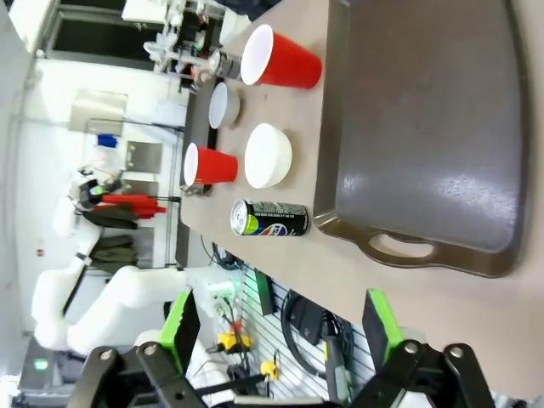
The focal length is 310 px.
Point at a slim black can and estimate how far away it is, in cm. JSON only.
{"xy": [261, 217], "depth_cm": 43.0}
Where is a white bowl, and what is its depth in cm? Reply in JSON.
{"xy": [269, 152], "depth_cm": 50.2}
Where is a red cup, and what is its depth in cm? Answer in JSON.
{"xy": [274, 59], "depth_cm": 41.0}
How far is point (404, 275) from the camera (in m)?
0.330
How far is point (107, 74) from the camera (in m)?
3.223
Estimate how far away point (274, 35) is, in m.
0.401
